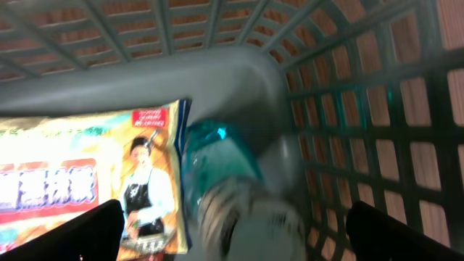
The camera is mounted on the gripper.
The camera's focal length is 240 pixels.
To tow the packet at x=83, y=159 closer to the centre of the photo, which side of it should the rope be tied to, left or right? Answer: right
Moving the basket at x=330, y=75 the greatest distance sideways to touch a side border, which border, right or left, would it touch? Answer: left
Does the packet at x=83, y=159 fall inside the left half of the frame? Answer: yes
